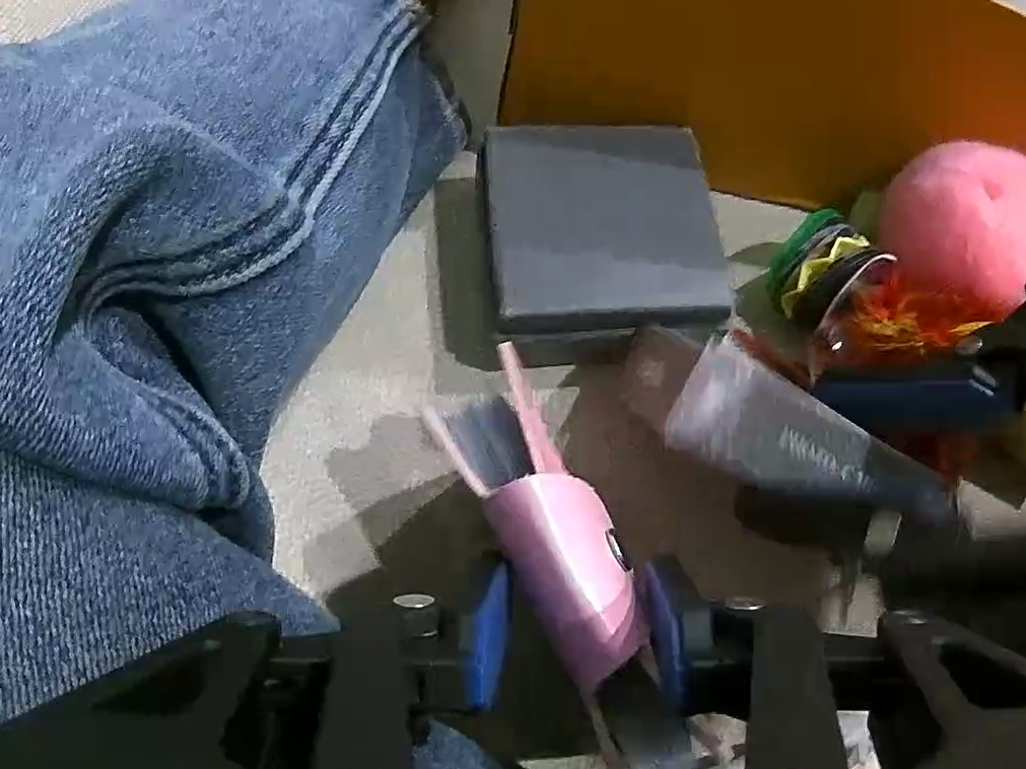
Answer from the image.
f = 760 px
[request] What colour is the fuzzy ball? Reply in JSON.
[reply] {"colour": "pink"}
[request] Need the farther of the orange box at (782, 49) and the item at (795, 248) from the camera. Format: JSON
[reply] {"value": "item at (795, 248)"}
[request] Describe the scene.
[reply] A gripper with blue pads reaches over a pale surface and holds a shiny pink item. Crumpled blue ribbed fabric lies on the left, and a grey square box sits near the top middle. On the right are a fuzzy pink ball, a blurry see-through item with faint lettering and other colourful things, with an orange-brown panel behind.
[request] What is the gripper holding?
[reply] It is holding a shiny pink object with two prongs sticking out of one end.
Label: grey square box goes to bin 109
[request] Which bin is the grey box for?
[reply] Bin 109
